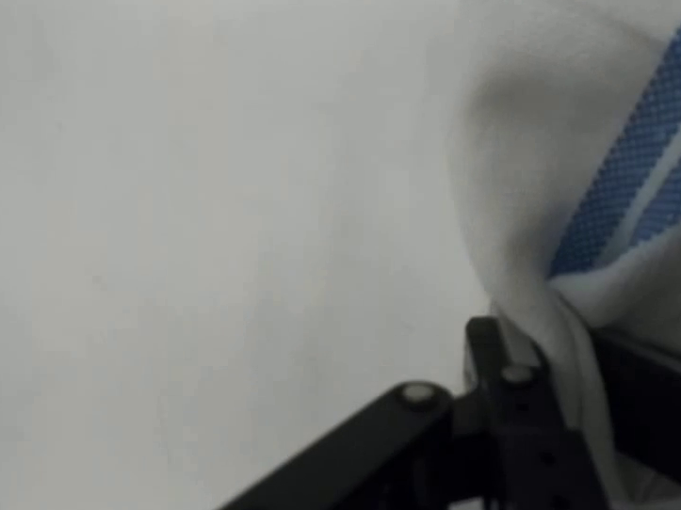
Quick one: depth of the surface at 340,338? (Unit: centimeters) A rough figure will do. About 22 centimeters.
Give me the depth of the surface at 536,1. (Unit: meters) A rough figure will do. About 0.15 meters.
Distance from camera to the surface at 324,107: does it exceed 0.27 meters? No.
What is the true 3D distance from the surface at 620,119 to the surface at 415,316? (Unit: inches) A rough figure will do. About 3 inches.
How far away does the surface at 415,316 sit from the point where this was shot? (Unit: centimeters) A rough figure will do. About 20 centimeters.
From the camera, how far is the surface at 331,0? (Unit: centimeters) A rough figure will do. About 20 centimeters.
